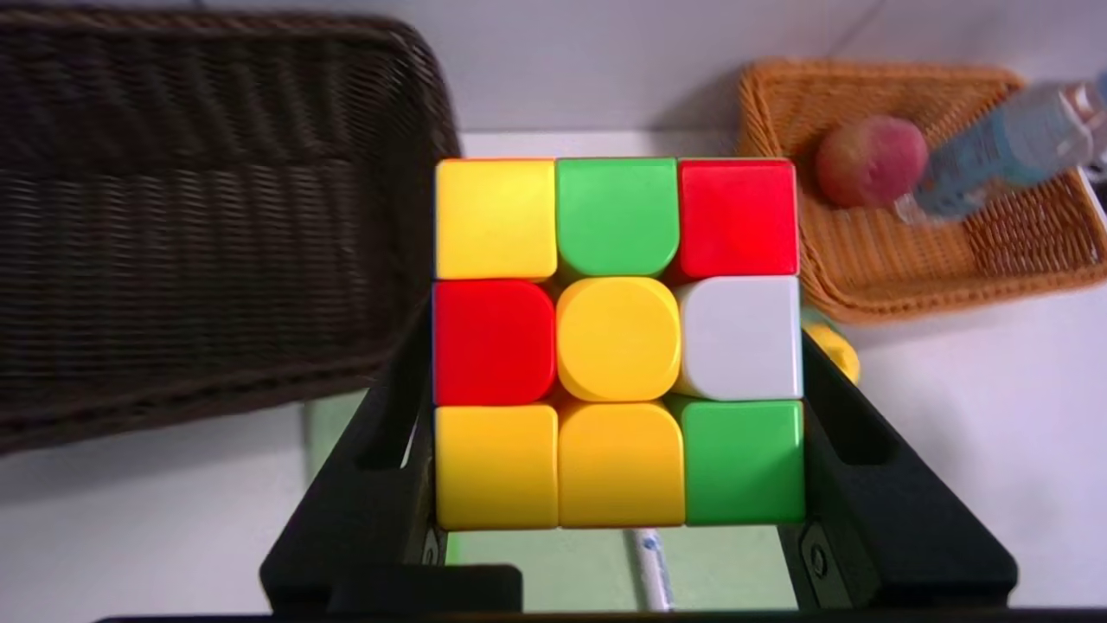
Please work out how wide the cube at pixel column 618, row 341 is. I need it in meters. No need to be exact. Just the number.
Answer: 0.02
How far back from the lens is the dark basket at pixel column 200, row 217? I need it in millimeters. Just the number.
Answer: 339
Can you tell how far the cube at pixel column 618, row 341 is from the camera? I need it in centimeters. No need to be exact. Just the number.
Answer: 8
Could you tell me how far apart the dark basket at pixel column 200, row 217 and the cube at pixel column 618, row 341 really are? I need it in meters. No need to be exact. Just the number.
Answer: 0.35
